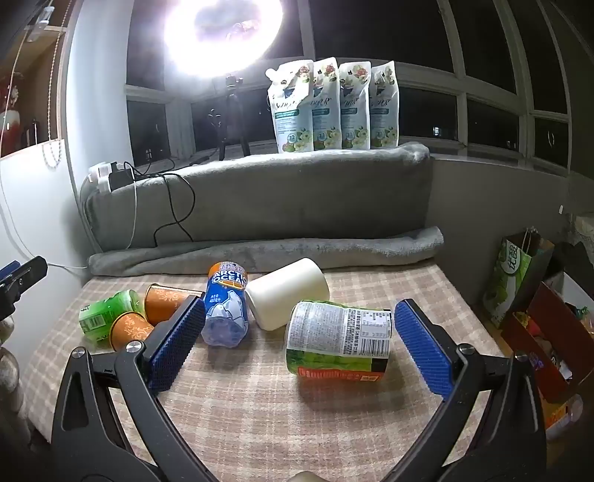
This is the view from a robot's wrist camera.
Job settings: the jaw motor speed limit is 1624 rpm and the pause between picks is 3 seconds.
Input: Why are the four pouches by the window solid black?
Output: They aren't black; the pouches are mostly white with green and blue printing.
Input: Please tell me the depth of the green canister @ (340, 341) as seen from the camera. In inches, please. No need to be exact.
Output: 7
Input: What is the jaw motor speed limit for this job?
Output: 1624 rpm
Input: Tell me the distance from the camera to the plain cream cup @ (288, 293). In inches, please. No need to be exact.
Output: 11
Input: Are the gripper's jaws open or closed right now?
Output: Open
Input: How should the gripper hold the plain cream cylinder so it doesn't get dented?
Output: Gently, around its sides
